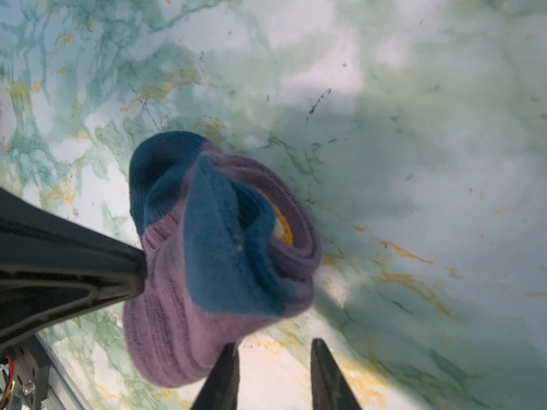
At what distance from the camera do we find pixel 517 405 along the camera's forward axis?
8.4 centimetres

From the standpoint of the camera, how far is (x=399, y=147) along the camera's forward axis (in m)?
0.097

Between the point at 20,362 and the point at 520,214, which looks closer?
the point at 520,214

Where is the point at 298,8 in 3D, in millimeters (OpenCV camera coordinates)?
(11, -79, 112)

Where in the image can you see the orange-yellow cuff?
[284, 226]

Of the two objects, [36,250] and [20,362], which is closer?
[36,250]

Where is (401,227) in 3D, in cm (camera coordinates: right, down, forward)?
(4.8, 0.8, 9.8)

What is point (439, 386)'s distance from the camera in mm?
95

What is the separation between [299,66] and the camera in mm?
114

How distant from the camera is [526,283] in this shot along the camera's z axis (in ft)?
0.266

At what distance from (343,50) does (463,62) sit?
4.2cm

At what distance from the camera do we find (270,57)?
0.121m

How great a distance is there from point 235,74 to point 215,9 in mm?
36

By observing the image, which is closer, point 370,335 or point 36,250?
point 36,250

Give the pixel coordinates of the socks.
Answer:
(202,262)

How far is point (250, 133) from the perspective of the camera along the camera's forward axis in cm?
12.9

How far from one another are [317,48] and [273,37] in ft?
0.077

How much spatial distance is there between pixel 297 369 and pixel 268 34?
0.488 feet

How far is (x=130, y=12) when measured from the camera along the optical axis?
0.171 m
